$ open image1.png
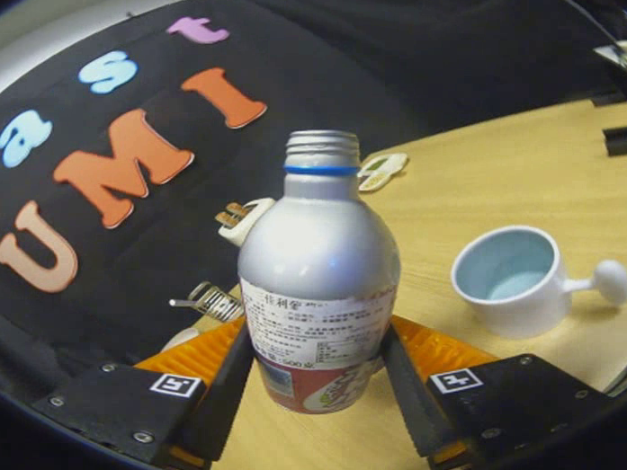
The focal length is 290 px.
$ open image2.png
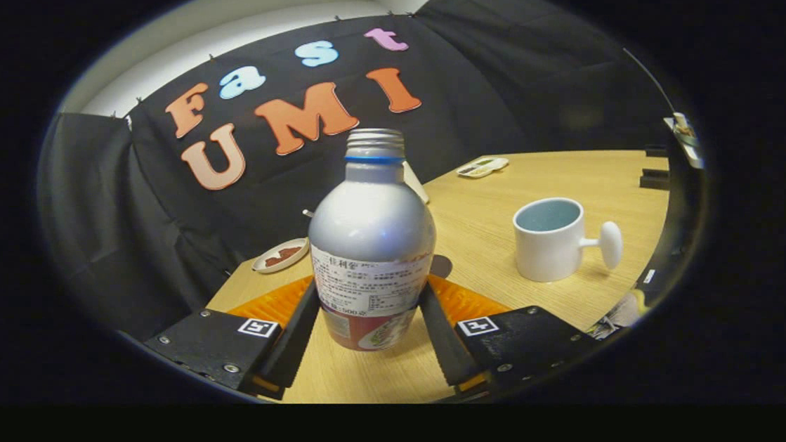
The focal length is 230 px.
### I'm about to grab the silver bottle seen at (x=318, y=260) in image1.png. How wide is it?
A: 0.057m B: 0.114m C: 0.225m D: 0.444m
A: 0.057m

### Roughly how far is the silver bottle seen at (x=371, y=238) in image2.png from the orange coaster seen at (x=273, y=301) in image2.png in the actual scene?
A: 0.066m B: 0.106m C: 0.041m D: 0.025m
A: 0.066m

